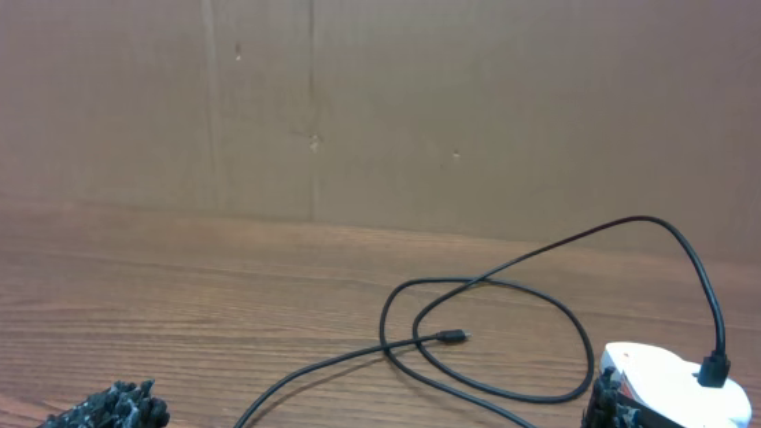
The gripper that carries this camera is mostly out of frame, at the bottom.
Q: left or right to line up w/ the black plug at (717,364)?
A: Right.
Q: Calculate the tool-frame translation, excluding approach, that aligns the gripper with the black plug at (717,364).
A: Right by 8.5in and down by 4.3in.
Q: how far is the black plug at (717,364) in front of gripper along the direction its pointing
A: 5.8in.
